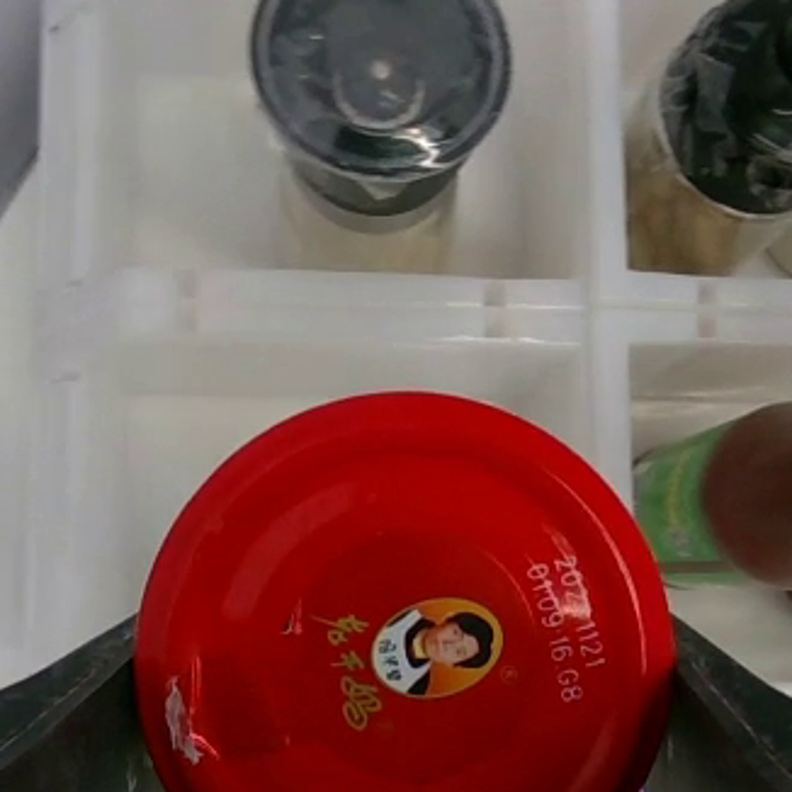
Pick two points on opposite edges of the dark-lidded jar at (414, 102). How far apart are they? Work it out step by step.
Real span ≈ 5.8 cm
Opposite edges: (261, 102), (504, 102)
Apparent span = 504 - 261 = 243 px
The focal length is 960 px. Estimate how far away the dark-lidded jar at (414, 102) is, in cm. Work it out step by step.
Depth = focal length × real span / apparent span = 960 × 5.8 / 243 = 22.9 cm
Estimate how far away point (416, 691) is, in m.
0.11
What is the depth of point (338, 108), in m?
0.22
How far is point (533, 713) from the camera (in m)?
0.11
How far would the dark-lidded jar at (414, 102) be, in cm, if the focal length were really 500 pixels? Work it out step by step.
Depth = focal length × real span / apparent span = 500 × 5.8 / 243 = 11.9 cm
